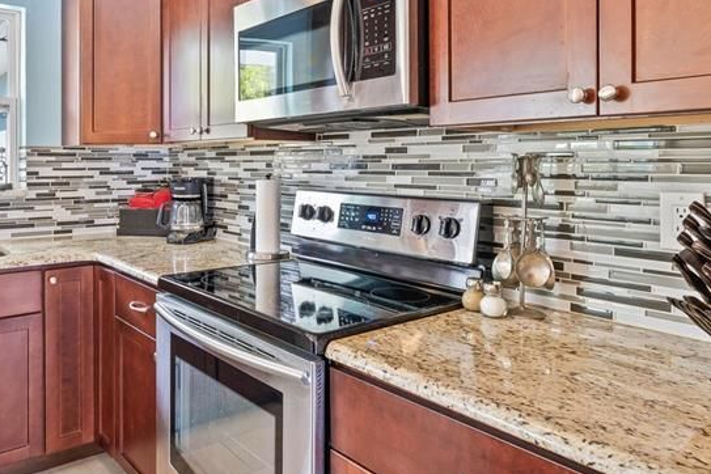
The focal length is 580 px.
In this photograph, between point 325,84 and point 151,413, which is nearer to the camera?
point 325,84

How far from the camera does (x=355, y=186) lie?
209 centimetres

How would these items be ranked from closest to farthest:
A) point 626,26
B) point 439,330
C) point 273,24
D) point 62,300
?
point 626,26 → point 439,330 → point 273,24 → point 62,300

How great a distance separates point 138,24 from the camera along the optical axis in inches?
92.6

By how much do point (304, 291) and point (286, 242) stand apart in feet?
2.06

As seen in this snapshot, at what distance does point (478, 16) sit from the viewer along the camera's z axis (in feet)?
4.18

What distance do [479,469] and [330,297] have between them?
0.68 metres

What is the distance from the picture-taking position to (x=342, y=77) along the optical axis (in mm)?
1468

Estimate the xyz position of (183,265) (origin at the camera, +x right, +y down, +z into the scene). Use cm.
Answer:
(-62, 10, 204)

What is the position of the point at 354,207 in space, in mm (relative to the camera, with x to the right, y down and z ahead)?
(-16, -103, 1929)

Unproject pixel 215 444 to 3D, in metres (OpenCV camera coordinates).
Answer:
(-0.39, 0.55, 1.61)

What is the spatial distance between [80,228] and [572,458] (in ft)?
8.20

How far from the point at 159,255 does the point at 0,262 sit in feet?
1.91

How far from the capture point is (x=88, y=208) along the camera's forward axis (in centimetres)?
277

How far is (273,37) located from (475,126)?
28.5 inches

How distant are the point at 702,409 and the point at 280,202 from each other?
5.11 ft

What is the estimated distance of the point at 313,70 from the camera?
62.8 inches

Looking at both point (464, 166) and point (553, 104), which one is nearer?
point (553, 104)

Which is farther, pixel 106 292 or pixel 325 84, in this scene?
pixel 106 292

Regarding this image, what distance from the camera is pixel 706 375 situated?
116 cm

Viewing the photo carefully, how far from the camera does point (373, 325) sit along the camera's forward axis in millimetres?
1371

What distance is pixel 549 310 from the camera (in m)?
1.57

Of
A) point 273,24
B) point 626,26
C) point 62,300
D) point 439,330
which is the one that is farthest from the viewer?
point 62,300
